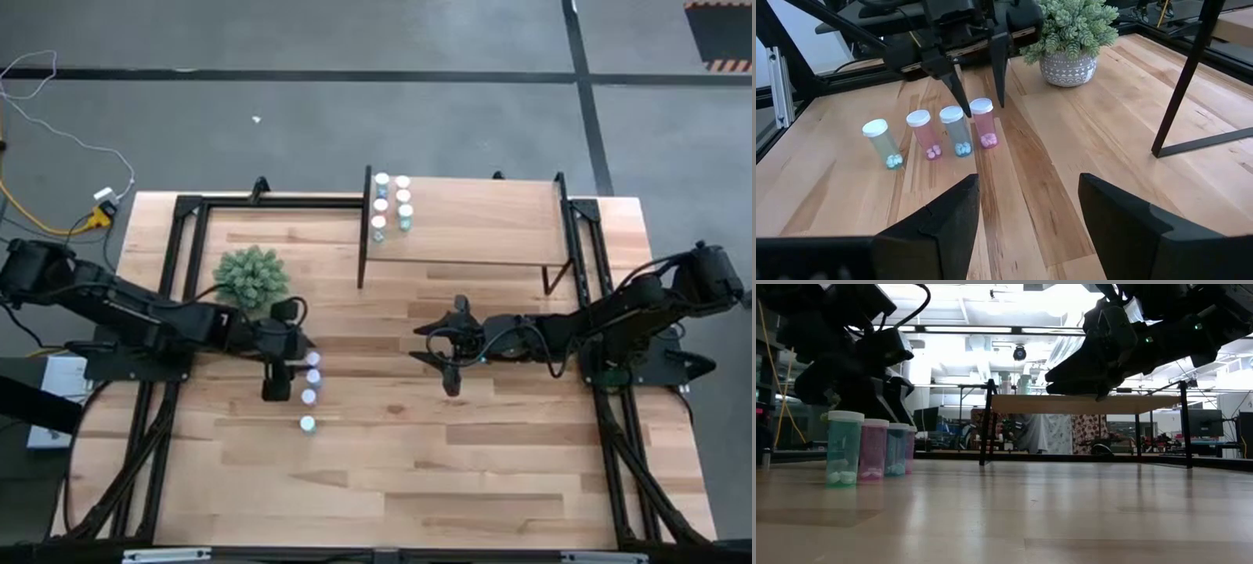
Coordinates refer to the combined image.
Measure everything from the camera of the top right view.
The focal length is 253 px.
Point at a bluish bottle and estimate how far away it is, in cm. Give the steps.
Pixel: (956, 130)
Endpoints: (948, 106), (964, 155)
Span in the image = sqrt((964 - 948)^2 + (155 - 106)^2) = 52 px
Actual span ≈ 6.4 cm
Distance = focal length * actual span / span in the image = 253 * 6.4 / 52 = 31.1 cm
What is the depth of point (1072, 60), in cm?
37.6
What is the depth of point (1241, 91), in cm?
35.3
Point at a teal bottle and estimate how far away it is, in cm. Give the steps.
Pixel: (883, 143)
Endpoints: (870, 120), (895, 169)
Span in the image = sqrt((895 - 870)^2 + (169 - 120)^2) = 55 px
Actual span ≈ 6.7 cm
Distance = focal length * actual span / span in the image = 253 * 6.7 / 55 = 30.8 cm
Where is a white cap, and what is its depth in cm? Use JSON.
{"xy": [981, 106], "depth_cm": 29.5}
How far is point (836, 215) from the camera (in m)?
0.269
